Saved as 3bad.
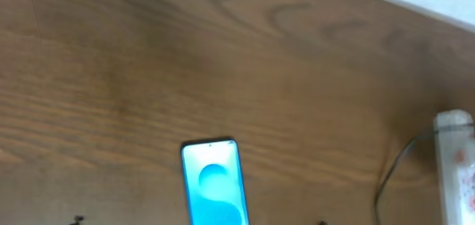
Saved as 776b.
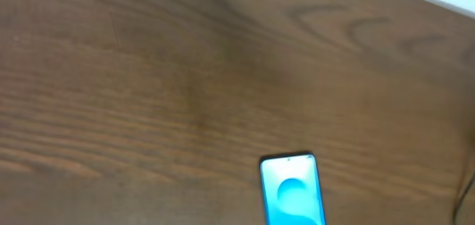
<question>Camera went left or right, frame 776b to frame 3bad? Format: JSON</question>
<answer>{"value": "right"}</answer>
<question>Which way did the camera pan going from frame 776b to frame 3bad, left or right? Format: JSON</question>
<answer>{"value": "right"}</answer>
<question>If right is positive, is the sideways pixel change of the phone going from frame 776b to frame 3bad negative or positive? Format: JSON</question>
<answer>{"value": "negative"}</answer>
